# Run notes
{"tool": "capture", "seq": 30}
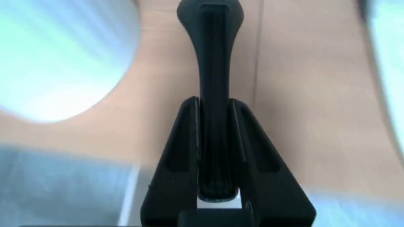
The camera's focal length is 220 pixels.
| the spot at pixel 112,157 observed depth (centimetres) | 21.0 |
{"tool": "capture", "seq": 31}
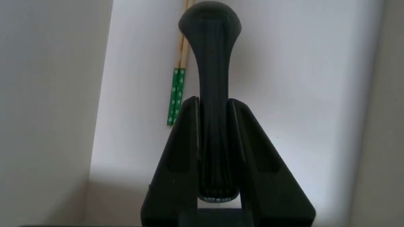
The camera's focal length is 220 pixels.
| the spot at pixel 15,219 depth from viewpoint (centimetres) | 20.1 |
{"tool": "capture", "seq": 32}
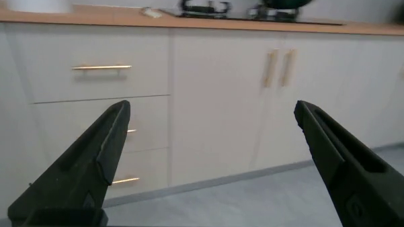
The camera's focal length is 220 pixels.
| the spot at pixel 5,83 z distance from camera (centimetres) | 56.4 |
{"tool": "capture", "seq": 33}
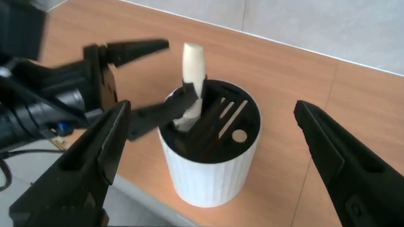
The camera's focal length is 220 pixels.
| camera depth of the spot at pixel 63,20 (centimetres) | 91.8 |
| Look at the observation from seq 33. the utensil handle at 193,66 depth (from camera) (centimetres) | 27.8 |
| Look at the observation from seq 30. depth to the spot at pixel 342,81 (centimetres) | 20.9 |
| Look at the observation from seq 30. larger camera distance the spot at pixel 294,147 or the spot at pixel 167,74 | spot at pixel 167,74 |
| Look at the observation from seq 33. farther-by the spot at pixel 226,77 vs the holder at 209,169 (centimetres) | 37.5 |
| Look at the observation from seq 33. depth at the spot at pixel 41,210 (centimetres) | 6.5 |
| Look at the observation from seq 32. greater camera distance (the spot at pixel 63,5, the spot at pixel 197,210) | spot at pixel 197,210 |
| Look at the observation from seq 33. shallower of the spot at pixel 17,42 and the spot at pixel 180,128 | spot at pixel 17,42 |
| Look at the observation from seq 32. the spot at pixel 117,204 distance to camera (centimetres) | 96.5 |
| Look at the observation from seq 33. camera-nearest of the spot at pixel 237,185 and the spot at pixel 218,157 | spot at pixel 218,157 |
